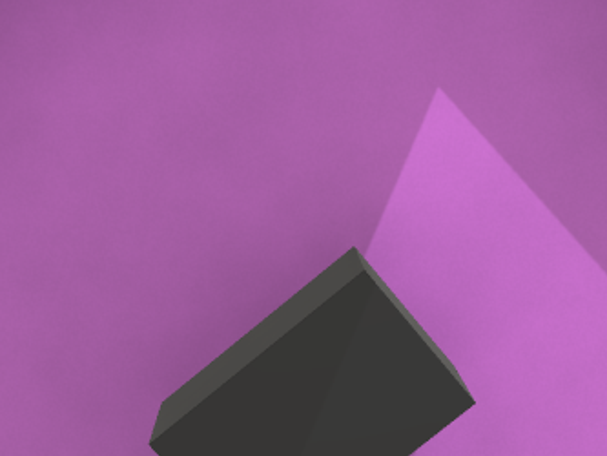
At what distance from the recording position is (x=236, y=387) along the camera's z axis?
0.22 meters

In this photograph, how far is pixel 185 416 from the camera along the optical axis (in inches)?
8.71

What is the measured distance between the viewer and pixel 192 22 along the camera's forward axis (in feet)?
0.77

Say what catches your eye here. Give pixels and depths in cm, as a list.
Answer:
- block [308, 409]: 22.2 cm
- tray [223, 146]: 24.0 cm

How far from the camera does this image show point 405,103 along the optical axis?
239 mm

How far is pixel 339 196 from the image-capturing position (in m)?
0.24

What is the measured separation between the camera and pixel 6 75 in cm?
23.6
